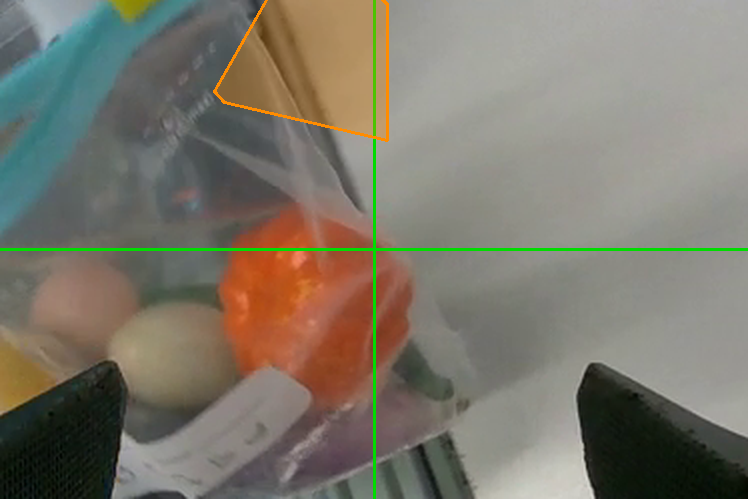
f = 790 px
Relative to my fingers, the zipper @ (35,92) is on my left.
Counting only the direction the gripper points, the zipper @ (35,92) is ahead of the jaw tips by 93 millimeters.
